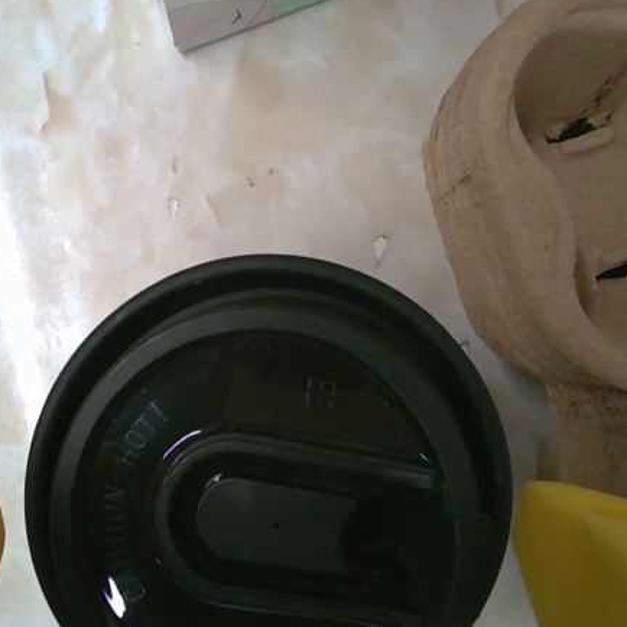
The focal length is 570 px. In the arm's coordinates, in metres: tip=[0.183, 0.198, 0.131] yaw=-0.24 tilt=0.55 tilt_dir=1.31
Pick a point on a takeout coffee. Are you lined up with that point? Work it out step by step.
Takeout coffee: at (126, 424)
Where the gripper would land: (259, 512)
Gap right in the picture ≈ -0.022 m
Gap up in the picture ≈ 0.014 m
Picture right, in the arm's axes = (cos(yaw), sin(yaw)) = (cos(-0.24), sin(-0.24)) = (0.971, -0.238)
Picture up, in the arm's axes = (-sin(yaw), cos(yaw)) = (0.238, 0.971)
Move = gap right × picture right + gap up × picture up = -0.022 × (0.971, -0.238) + 0.014 × (0.238, 0.971) = (-0.018, 0.019) m
New position = tip + move = (0.183, 0.198) + (-0.018, 0.019) = (0.165, 0.217) m
Length of the move = √((-0.018)² + 0.019²) = 0.026 m
Lined up (within 0.02 m)? 0.026 ≥ 0.02, so no
